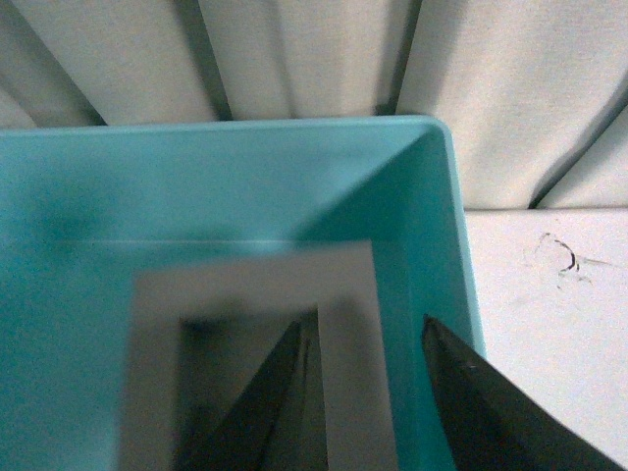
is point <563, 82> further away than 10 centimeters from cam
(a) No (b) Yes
b
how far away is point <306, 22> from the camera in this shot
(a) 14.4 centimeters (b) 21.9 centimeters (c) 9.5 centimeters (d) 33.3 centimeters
a
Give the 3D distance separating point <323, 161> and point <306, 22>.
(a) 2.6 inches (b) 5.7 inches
a
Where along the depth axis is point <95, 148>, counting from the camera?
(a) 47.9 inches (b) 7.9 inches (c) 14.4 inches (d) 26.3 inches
b
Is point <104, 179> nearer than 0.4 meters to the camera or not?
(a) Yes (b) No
a
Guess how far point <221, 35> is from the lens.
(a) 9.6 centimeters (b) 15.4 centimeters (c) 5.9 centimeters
b
